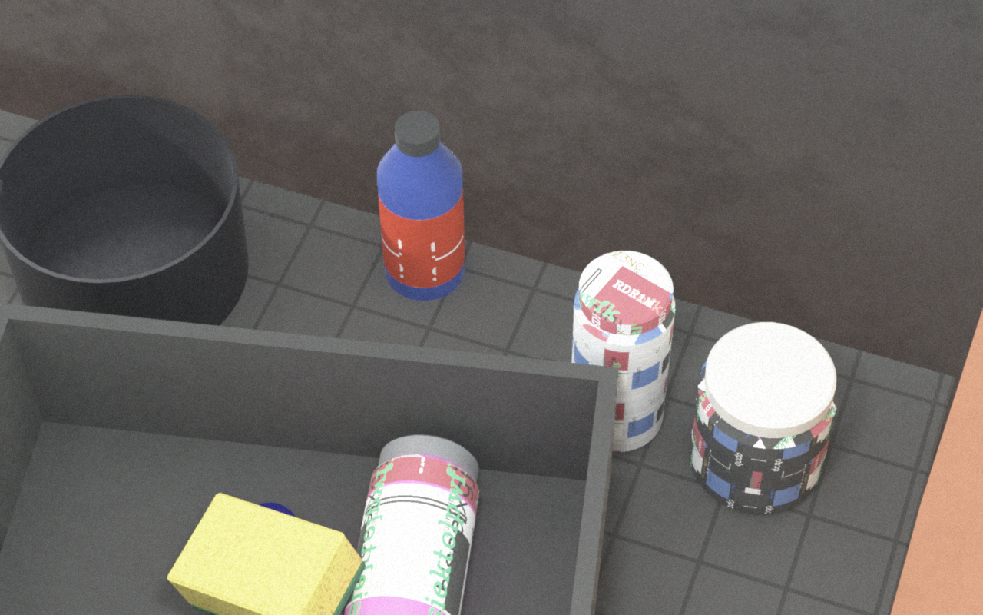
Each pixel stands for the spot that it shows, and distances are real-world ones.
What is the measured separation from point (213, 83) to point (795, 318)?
0.542m

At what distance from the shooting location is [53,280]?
1311 mm

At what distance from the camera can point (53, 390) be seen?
4.310ft

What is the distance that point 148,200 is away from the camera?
57.64 inches

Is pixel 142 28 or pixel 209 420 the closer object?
pixel 209 420

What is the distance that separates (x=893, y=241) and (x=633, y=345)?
0.410m

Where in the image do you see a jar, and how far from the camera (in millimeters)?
(417, 529), 1212 millimeters

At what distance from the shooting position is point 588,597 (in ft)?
3.705

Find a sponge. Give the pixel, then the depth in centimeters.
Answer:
[264, 563], 118.1 centimeters

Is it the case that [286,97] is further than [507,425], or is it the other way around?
[286,97]

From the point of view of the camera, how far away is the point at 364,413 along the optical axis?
128.6 cm

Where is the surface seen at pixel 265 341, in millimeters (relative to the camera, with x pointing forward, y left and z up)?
(1241, 142, -22)

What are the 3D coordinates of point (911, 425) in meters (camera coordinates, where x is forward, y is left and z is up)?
(1.343, -0.286, -0.080)

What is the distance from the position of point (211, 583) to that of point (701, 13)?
56.3 centimetres

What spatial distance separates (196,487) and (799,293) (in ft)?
1.908

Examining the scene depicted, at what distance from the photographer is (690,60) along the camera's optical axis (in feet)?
4.873

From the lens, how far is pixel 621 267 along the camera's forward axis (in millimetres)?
1240

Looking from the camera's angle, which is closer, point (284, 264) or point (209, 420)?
point (209, 420)

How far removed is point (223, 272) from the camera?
1.365m
